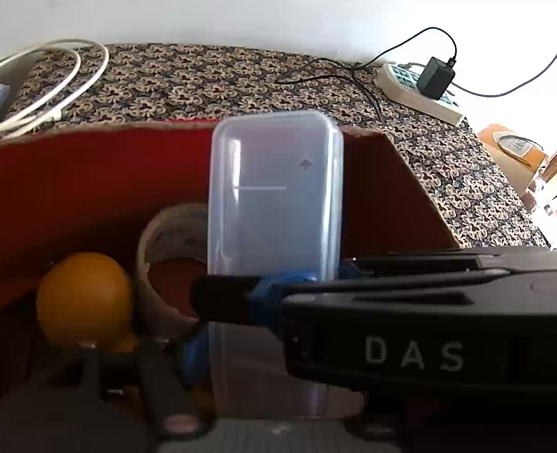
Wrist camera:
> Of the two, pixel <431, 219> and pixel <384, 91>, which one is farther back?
pixel <384, 91>
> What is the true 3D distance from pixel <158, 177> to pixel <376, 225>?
5.5 in
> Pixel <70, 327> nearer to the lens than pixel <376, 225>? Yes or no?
yes
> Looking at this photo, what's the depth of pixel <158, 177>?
7.1 in
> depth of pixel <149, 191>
7.3 in
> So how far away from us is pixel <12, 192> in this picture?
5.7 in
